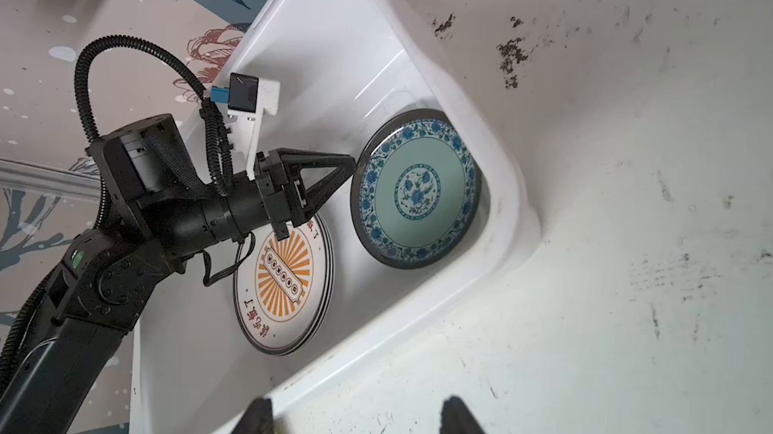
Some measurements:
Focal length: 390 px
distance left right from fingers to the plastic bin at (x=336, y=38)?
left 0.6 inches
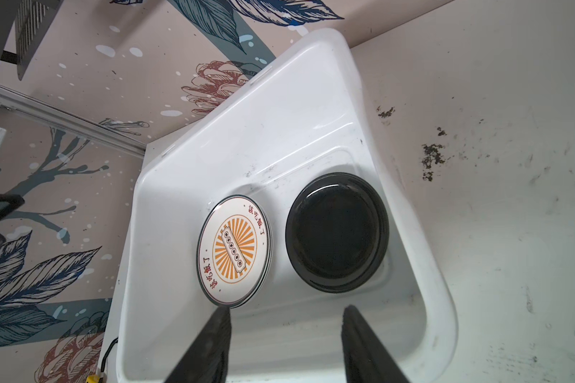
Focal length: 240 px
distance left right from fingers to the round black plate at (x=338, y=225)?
right 3.0 inches
